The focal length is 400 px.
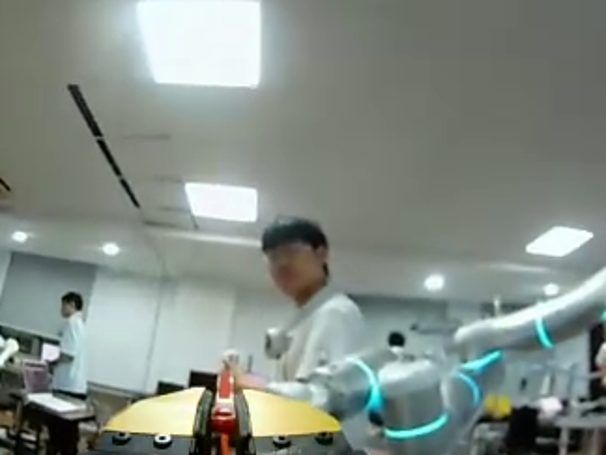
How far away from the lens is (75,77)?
6.425 ft

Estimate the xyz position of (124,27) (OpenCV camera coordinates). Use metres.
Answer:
(-0.856, -1.016, 1.656)

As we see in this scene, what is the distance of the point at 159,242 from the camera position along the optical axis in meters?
4.184

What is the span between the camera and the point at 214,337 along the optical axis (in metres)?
4.956

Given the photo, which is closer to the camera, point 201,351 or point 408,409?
point 408,409

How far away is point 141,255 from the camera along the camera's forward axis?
4614 mm

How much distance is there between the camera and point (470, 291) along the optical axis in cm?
523.4

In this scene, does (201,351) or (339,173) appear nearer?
(339,173)

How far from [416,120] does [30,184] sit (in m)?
3.444

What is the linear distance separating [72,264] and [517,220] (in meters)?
5.850

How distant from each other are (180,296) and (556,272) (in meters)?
5.254

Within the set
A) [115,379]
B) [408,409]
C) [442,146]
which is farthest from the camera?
[115,379]

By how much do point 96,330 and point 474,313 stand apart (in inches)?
213.08

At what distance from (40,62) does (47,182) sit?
1.734 meters

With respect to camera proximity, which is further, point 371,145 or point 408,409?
point 371,145

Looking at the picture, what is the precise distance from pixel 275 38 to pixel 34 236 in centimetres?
423.0

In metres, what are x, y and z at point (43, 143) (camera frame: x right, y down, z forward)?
(-2.004, -0.672, 2.577)

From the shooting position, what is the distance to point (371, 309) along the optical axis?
209.31 inches

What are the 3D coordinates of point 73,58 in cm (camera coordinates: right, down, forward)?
(-125.5, -96.7, 181.7)

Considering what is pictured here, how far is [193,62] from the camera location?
74.42 inches

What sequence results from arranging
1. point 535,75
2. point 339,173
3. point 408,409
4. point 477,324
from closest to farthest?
point 408,409 → point 477,324 → point 535,75 → point 339,173

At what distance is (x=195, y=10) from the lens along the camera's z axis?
1569mm

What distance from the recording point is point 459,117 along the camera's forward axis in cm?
226.2
